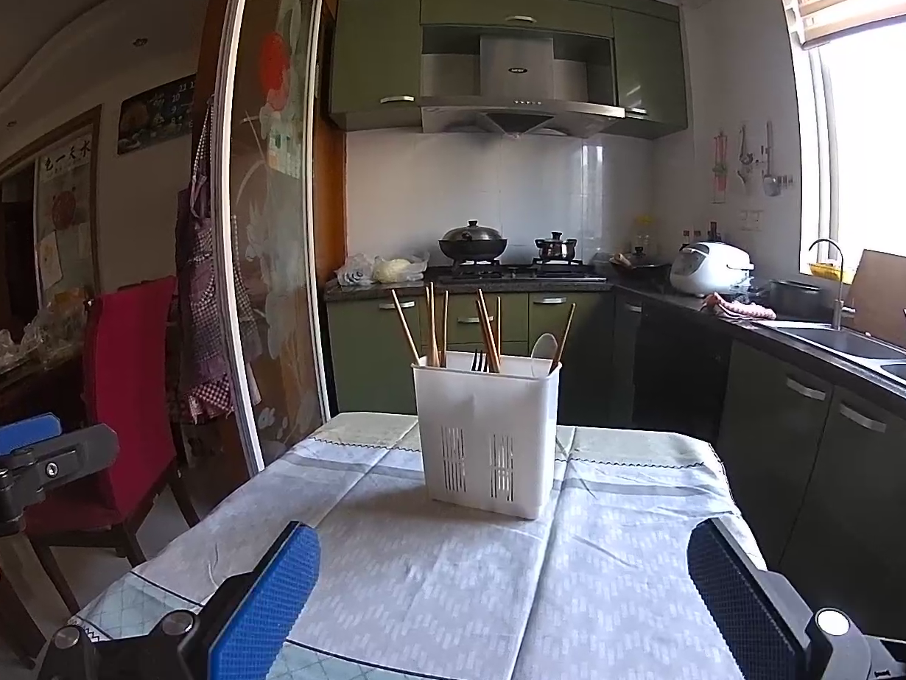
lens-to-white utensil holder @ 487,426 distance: 444 mm
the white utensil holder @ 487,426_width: 142 mm
